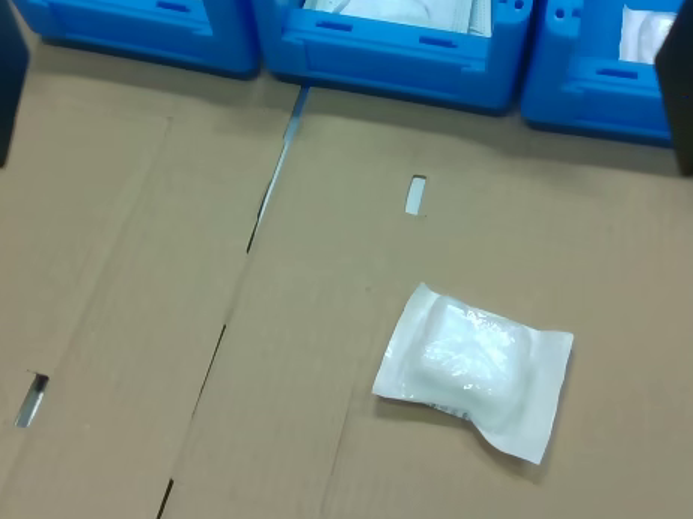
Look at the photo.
Q1. how wide is the cotton packet, more than 8cm?
1. No 2. Yes
A1. 1.

Q2. Give the depth of the cotton packet relative to the camera.
1. 87.8cm 2. 362.9cm 3. 43.2cm 4. 178.5cm
A2. 3.

Q3. Measure the cotton packet for me, longest side.
1. 36.6cm 2. 75.8cm 3. 17.7cm 4. 8.5cm
A3. 4.

